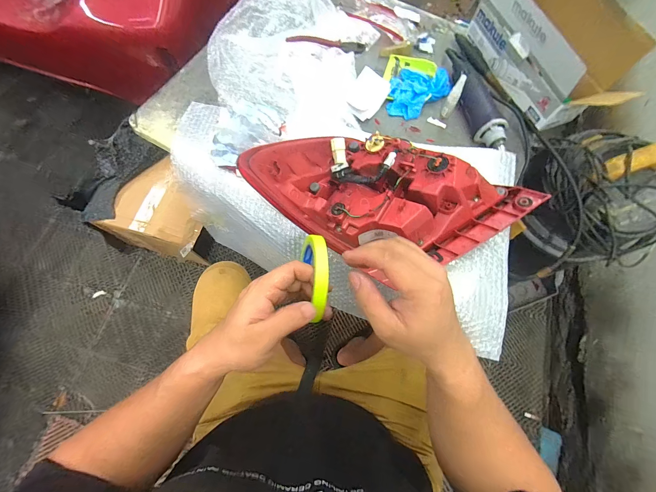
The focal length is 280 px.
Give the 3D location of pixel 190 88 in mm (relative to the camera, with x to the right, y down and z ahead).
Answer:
(-306, -352, 633)

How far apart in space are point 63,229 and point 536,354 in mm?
1967

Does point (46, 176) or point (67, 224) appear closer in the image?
point (67, 224)

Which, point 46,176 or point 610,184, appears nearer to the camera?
point 610,184

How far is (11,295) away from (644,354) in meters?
2.174

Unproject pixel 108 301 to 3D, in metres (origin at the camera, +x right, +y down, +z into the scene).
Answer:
(-0.837, 0.213, 1.083)

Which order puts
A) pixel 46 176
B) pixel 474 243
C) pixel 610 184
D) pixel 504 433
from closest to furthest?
1. pixel 504 433
2. pixel 474 243
3. pixel 610 184
4. pixel 46 176

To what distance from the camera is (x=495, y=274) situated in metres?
0.511

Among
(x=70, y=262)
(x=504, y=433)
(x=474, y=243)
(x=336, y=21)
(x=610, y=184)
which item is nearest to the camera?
(x=504, y=433)

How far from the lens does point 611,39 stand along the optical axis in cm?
53.8

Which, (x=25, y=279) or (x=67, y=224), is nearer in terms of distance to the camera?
(x=25, y=279)

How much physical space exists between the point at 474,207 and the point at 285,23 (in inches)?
24.73

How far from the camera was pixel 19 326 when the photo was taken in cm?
102.4

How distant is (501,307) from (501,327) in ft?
0.114

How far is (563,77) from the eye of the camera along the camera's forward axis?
0.527 metres

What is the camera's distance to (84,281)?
110.7 cm

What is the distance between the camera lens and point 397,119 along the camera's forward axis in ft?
2.082

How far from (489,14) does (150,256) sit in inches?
51.56

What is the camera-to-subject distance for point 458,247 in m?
0.467

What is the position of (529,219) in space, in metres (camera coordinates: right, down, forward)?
(0.513, -0.067, 0.719)

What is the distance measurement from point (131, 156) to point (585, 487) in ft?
6.612

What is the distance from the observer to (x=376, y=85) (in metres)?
0.634

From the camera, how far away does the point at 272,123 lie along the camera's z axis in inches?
23.09
